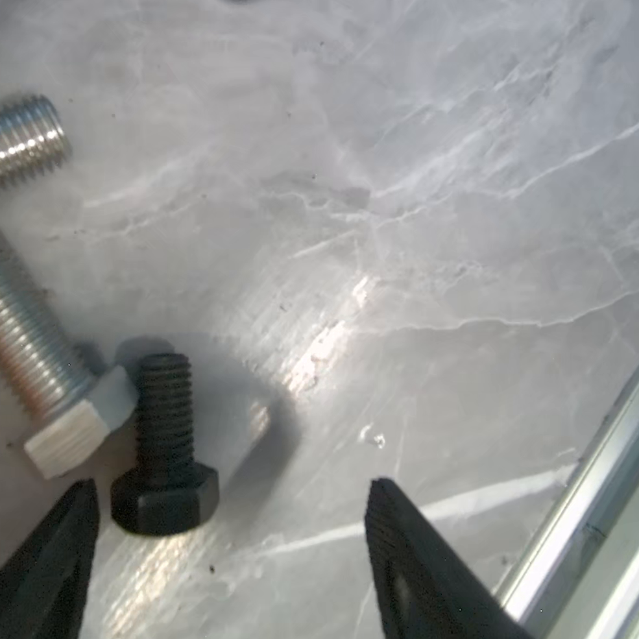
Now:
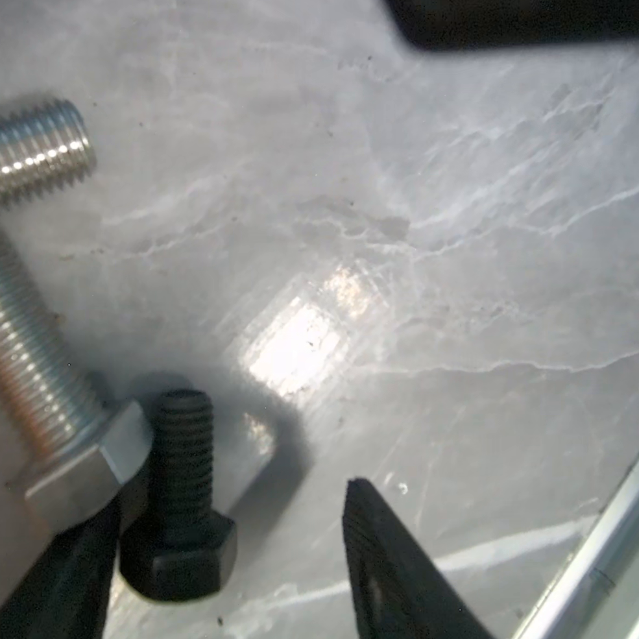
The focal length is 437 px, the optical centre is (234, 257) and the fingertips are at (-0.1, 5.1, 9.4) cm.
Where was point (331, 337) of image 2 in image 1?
[300, 301]
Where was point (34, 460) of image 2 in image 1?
[32, 421]
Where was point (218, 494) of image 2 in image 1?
[202, 447]
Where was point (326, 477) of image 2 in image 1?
[305, 433]
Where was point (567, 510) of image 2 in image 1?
[545, 460]
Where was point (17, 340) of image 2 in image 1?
[9, 315]
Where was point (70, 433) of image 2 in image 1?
[61, 393]
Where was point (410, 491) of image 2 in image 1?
[388, 444]
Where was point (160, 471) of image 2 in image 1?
[144, 423]
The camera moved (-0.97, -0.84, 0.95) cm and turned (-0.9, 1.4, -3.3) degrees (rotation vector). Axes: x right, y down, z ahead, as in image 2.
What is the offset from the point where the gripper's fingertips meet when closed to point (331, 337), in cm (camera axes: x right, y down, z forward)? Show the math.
Same point in image 1: (300, 301)
Lens distortion: small
Corrected for the turn = (300, 301) rotated by (0.9, -1.4, 3.3) degrees = (287, 297)
Disparity in x = 287 − 331 = -44 px
Pixels from centre = 287 − 234 = 53 px
Depth = (focal length × move right − pixels from centre × move ahead) / disparity = (437 × (-0.97) − 53 × 0.95) / (-44) = (-423.89 − 50.35) / (-44) = -474.24 / (-44) = 10.8 cm
Right of the camera ≈ 2.4 cm
Down from the camera ≈ 1.8 cm
Offset = (right, down, depth) − fingertips = (2.4, 1.8, 10.8) − (-0.1, 5.1, 9.4) = (2.5, -3.3, 1.4) cm
If I closed now, would that point be between the fingertips? no
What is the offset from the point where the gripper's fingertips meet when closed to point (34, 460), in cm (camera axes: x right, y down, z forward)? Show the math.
Same point in image 1: (32, 421)
Lens distortion: small
Corrected for the turn = (32, 421) rotated by (0.9, -1.4, 3.3) degrees = (11, 403)
Disparity in y = 403 − 460 = -57 px
Pixels from centre = 403 − 257 = 146 px
Depth = (focal length × move down − pixels from centre × move ahead) / disparity = (437 × (-0.84) − 146 × 0.95) / (-57) = (-367.08 − 138.7) / (-57) = -505.78 / (-57) = 8.9 cm
Right of the camera ≈ -4.1 cm
Down from the camera ≈ 3.9 cm
Offset = (right, down, depth) − fingertips = (-4.1, 3.9, 8.9) − (-0.1, 5.1, 9.4) = (-4.0, -1.2, -0.5) cm
If I closed now, would that point be between the fingertips? maybe
